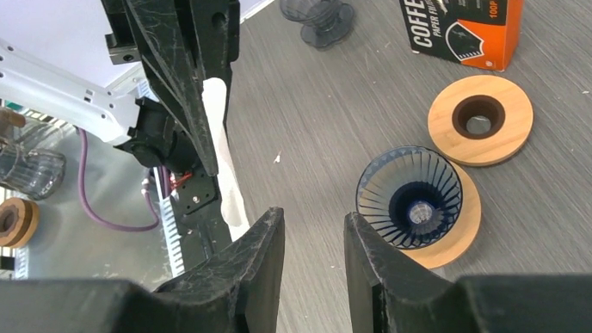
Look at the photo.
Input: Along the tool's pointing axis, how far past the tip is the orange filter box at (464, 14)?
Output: about 12.9 inches
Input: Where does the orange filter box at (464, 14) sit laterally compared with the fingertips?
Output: 6.6 inches to the right
